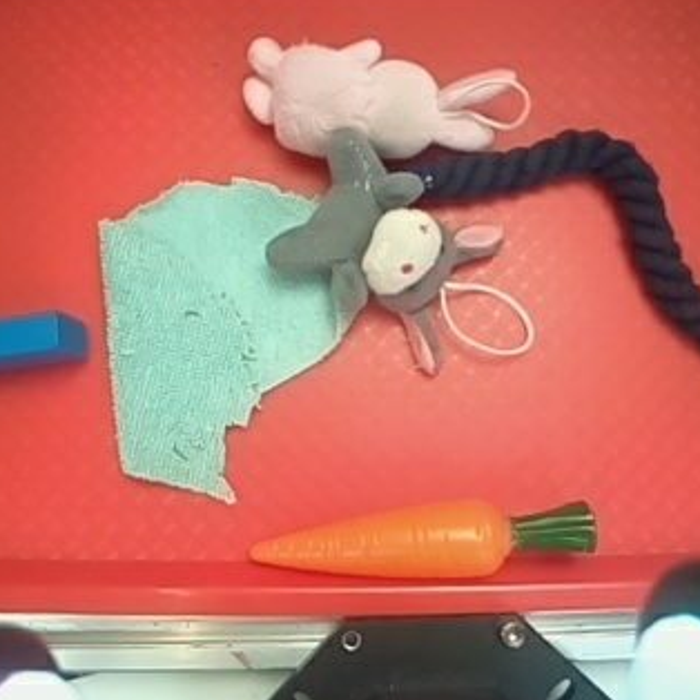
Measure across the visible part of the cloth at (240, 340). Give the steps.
Actual span ≈ 9.1 cm
Edge pixels: (110, 351), (343, 332)
Span in the image = sqrt((343 - 110)^2 + (351 - 332)^2) = 234 px
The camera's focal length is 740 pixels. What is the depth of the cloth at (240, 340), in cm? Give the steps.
Depth = focal length * actual span / span in the image = 740 * 9.1 / 234 = 28.8 cm
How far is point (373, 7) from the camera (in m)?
0.304
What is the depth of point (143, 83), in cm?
30.1
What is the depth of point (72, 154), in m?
0.297
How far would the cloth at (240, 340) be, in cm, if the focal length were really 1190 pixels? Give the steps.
Depth = focal length * actual span / span in the image = 1190 * 9.1 / 234 = 46.3 cm
